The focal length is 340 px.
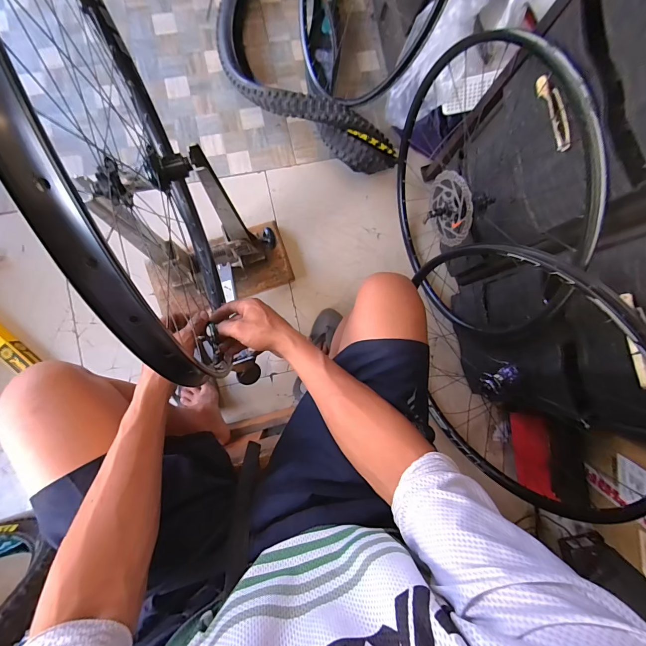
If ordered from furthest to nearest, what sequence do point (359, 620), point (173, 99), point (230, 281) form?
point (173, 99) → point (230, 281) → point (359, 620)

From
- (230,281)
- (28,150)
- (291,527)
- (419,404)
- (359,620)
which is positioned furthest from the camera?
(230,281)

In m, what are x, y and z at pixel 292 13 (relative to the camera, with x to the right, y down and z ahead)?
(-0.097, -0.984, 1.090)

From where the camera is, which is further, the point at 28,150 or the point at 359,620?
the point at 359,620

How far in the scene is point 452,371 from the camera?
3.311ft

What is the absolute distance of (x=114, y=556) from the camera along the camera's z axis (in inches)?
12.71

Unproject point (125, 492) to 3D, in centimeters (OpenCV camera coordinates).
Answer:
(-20.5, 17.7, 35.7)

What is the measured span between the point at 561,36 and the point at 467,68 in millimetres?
311

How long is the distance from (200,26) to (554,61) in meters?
1.041

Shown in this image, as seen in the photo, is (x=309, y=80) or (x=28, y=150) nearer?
(x=28, y=150)

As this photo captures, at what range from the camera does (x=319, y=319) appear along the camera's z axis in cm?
98.4

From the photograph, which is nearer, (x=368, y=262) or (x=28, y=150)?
(x=28, y=150)

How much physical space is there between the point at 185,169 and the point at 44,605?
1.619 feet

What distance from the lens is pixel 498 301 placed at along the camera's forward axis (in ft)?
2.581

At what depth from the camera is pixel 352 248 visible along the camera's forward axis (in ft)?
3.400

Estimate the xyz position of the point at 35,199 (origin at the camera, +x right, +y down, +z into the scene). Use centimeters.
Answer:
(-18.0, -7.7, 21.4)

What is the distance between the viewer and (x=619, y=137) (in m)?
0.509

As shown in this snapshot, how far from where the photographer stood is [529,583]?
0.730 ft

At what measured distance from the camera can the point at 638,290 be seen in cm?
49.9

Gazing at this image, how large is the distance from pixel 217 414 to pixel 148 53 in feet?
3.550

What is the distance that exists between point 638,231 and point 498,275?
11.59 inches

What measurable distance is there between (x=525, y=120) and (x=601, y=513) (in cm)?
71.3

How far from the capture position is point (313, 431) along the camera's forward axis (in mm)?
493
